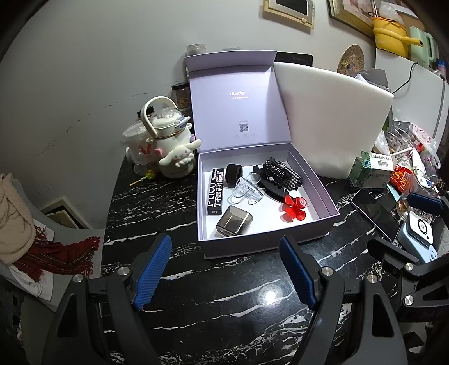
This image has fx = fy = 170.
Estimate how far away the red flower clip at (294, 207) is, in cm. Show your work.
Physical size: about 3.8 cm
Endpoints: (293, 218), (296, 197)
Size in pixels = sqrt((296 - 293)^2 + (218 - 197)^2) = 21 px
Depth = focal length * physical size / size in pixels = 170 * 3.8 / 21 = 30.8 cm
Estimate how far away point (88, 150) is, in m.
0.508
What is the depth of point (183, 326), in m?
0.184
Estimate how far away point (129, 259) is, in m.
0.268
